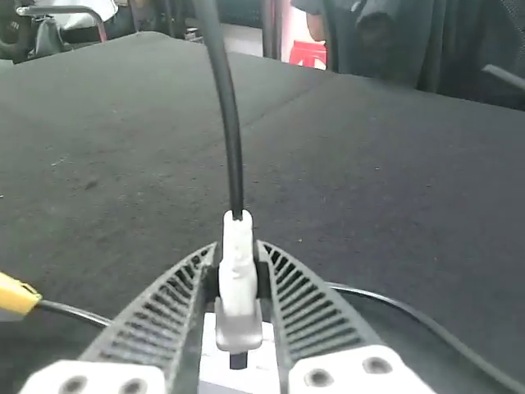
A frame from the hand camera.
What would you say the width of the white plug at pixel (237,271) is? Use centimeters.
1.2cm
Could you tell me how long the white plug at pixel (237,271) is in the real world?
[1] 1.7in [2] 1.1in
[1]
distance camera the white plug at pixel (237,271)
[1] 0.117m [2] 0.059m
[1]
